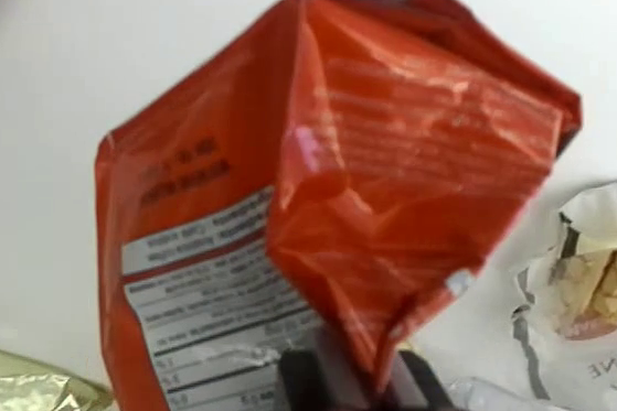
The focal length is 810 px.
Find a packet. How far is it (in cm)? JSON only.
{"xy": [319, 179], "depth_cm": 13.4}
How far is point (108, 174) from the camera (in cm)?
17.4
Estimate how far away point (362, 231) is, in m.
0.137
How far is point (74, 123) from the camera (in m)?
0.470
